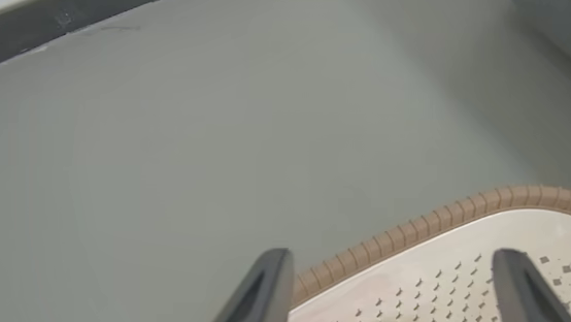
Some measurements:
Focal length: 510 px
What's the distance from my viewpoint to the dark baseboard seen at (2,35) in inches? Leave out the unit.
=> 22.6
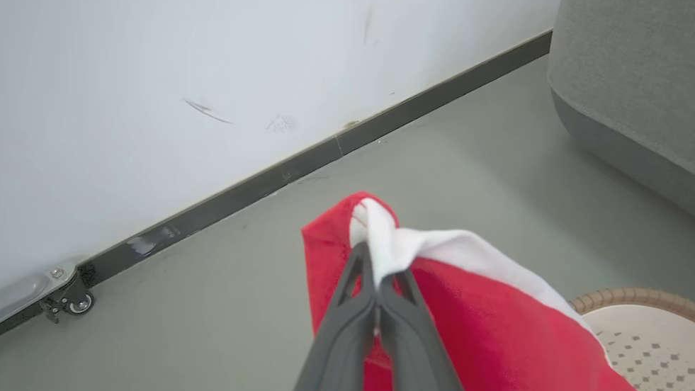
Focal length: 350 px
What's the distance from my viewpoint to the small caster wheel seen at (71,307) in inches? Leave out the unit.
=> 20.9
